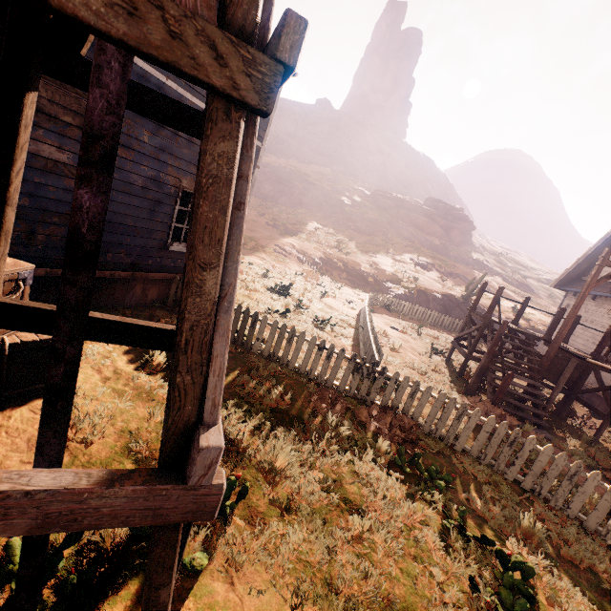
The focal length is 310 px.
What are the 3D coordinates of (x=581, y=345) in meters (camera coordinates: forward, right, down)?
(15.30, 13.84, 1.98)

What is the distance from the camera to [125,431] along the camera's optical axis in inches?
161

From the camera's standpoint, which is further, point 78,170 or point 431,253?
point 431,253

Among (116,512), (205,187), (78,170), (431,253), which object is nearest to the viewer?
(205,187)

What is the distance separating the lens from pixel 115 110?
1203mm

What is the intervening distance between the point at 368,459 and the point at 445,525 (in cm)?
134

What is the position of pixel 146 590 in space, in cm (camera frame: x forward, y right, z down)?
(126, -65, 117)

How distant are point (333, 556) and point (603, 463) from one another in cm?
918

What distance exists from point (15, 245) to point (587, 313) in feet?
73.2

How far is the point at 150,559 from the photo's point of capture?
1.23 metres

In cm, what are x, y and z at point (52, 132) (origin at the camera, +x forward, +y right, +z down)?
(497, -411, -282)

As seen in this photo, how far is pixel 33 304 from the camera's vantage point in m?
1.95

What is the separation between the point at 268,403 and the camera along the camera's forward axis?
5902mm

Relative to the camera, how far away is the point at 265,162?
1955 inches

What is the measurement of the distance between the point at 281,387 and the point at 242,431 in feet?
5.42

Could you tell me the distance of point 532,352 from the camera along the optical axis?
32.8 ft

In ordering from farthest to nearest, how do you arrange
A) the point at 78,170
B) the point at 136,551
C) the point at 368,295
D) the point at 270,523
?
the point at 368,295 > the point at 270,523 > the point at 136,551 > the point at 78,170

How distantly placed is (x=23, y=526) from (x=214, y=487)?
0.57 metres

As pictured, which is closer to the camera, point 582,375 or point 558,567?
point 558,567

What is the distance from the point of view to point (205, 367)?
1.12 m

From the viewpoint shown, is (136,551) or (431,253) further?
(431,253)

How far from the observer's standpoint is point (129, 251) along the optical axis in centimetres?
682

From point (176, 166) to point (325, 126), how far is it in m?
69.3
